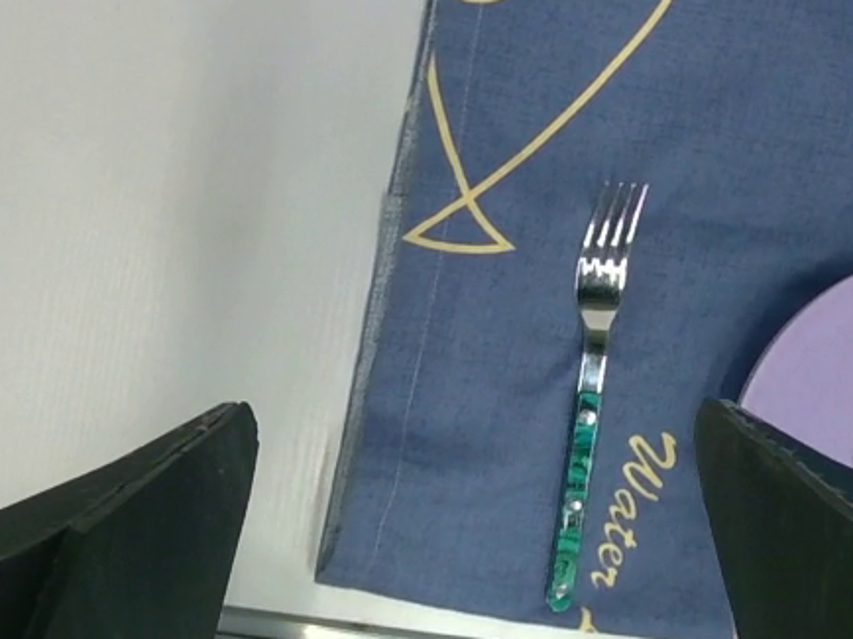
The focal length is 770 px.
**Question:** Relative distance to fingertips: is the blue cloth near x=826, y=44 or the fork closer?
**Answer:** The fork.

